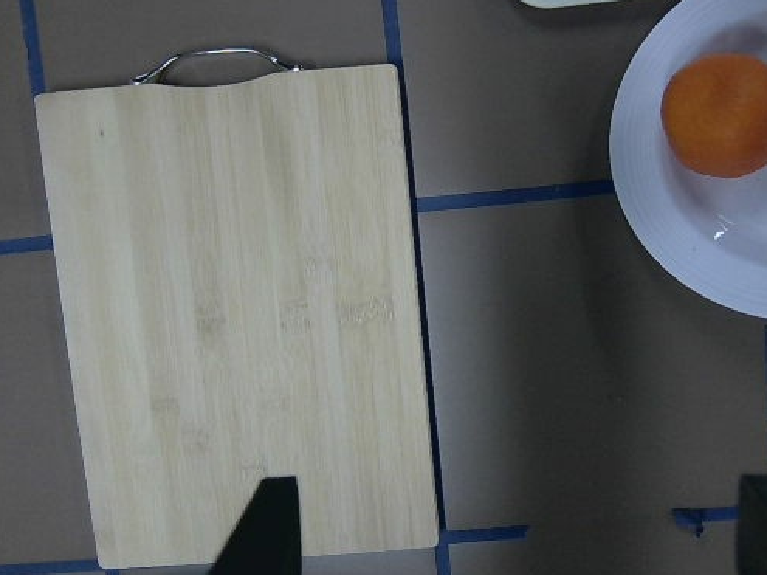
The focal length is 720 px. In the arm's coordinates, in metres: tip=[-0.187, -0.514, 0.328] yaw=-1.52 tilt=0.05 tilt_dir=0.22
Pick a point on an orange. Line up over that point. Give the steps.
Orange: at (725, 103)
Going straight down, the gripper lands at: (483, 290)
Offset right in the picture ~ 0.142 m
Offset up in the picture ~ 0.116 m
Picture right, in the arm's axes = (cos(yaw), sin(yaw)) = (cos(-1.52), sin(-1.52)) = (0.051, -0.999)
Picture up, in the arm's axes = (-sin(yaw), cos(yaw)) = (0.999, 0.051)
Move = offset right * picture right + offset up * picture up = 0.142 * (0.051, -0.999) + 0.116 * (0.999, 0.051) = (0.123, -0.136) m
Target = tip + move = (-0.187, -0.514) + (0.123, -0.136) = (-0.064, -0.650) m
Length of the move = sqrt(0.123**2 + (-0.136)**2) = 0.183 m
Lined up before moving (within 0.02 m)? 0.183 >= 0.02, so no
